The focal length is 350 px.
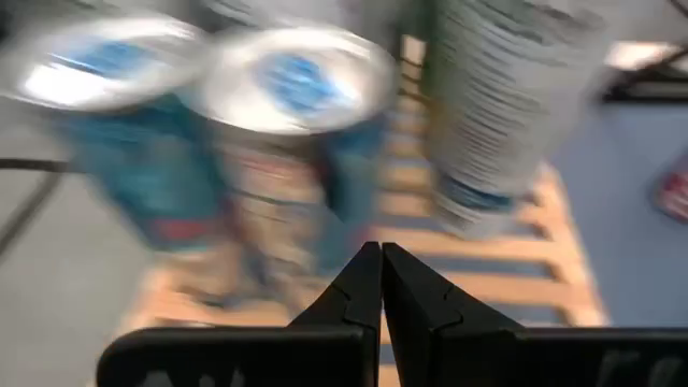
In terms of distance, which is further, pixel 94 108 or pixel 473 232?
pixel 473 232

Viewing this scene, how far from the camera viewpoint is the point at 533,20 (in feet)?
0.38

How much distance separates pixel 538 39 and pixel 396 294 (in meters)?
0.10

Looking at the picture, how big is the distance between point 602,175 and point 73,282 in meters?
1.51

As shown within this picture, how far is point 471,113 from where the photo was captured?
147mm

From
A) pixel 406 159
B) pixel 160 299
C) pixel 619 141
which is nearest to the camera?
pixel 160 299

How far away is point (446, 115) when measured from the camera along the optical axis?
16.2 centimetres

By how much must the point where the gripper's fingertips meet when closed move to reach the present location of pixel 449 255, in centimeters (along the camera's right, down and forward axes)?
(5.3, 1.7, 10.3)

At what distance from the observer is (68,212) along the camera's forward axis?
1.39 meters

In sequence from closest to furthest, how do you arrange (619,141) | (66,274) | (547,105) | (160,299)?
(547,105)
(160,299)
(619,141)
(66,274)

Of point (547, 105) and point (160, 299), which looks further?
point (160, 299)

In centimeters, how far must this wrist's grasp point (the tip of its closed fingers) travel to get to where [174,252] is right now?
9.2

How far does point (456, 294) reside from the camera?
0.07 metres

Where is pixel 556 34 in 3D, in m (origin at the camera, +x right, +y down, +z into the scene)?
(0.070, -0.054, 0.116)

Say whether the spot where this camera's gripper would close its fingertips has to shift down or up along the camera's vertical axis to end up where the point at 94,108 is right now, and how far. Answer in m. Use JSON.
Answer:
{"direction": "up", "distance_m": 0.045}

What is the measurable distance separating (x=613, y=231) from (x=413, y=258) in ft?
1.49

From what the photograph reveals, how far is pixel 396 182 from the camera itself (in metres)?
0.24

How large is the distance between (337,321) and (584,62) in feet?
0.41

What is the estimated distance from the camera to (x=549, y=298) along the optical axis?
20.6cm

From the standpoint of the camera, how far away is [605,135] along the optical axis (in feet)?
1.72

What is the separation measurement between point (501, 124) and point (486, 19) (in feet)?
0.13

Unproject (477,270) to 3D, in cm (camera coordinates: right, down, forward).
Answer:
(8.4, 4.7, 22.2)

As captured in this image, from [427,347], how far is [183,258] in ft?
0.41

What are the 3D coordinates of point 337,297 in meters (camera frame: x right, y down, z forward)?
(-0.002, 0.020, 0.069)

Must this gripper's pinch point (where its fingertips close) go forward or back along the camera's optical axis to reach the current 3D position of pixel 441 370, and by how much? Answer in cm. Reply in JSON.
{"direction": "back", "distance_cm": 5.3}

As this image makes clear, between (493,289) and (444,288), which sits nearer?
(444,288)

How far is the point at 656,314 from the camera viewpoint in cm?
35.9
